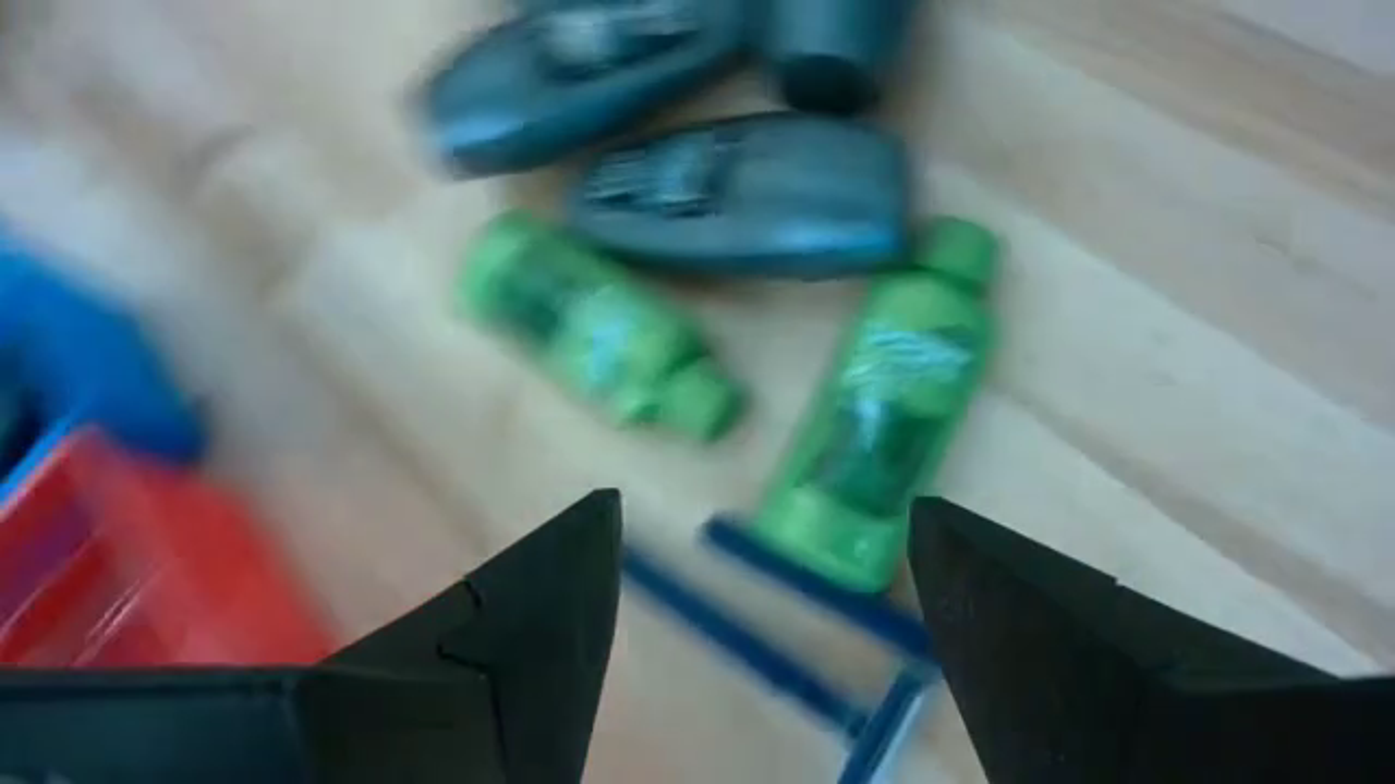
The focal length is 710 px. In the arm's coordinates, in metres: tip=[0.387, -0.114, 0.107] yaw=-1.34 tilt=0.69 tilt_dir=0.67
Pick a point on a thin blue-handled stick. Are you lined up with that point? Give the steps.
Thin blue-handled stick: at (781, 665)
Spot straight below the gripper: (842, 550)
Gap right in the picture ≈ -0.022 m
Gap up in the picture ≈ -0.030 m
Picture right, in the arm's axes = (cos(yaw), sin(yaw)) = (cos(-1.34), sin(-1.34)) = (0.229, -0.973)
Picture up, in the arm's axes = (-sin(yaw), cos(yaw)) = (0.973, 0.229)
Move = gap right * picture right + gap up * picture up = -0.022 * (0.229, -0.973) + (-0.030) * (0.973, 0.229) = (-0.034, 0.015) m
Goal = tip + move = (0.387, -0.114) + (-0.034, 0.015) = (0.353, -0.099) m
Length of the move = sqrt((-0.034)^2 + 0.015^2) = 0.037 m
Lined up (within 0.02 m)? 0.037 >= 0.02, so no
